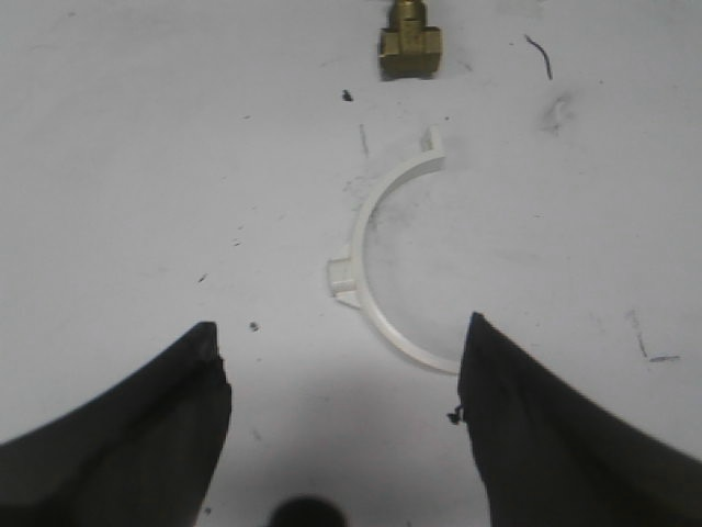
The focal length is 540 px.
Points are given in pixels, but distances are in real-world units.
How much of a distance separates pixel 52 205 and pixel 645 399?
329mm

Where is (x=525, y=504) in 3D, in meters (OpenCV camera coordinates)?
(0.029, 0.044, 0.089)

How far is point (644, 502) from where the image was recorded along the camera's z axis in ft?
0.20

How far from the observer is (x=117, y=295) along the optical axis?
27.9cm

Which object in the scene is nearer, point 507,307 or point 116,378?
point 116,378

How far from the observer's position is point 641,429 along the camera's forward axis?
0.910 feet

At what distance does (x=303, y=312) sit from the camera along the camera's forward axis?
0.28 metres

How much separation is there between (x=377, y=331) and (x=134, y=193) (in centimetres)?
15.2

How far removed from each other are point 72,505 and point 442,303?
9.55 inches

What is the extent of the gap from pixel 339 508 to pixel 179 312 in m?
0.12

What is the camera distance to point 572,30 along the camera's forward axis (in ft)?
1.14

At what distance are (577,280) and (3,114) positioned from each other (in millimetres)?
333

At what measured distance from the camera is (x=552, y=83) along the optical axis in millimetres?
335

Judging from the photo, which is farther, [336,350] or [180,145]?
[180,145]

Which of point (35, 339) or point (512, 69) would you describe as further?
point (512, 69)

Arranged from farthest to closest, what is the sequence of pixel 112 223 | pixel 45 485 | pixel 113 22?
pixel 113 22, pixel 112 223, pixel 45 485

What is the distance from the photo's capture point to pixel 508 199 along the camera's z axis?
311 millimetres

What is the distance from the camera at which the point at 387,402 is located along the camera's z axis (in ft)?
0.90

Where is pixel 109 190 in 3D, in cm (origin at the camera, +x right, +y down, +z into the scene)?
(-13.2, -2.6, 29.5)

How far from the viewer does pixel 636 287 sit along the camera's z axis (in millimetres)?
300

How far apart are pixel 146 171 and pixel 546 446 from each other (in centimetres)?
27.0

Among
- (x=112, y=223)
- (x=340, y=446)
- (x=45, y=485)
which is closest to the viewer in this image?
(x=45, y=485)

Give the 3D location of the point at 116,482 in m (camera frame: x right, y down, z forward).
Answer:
(-0.031, 0.032, 0.072)
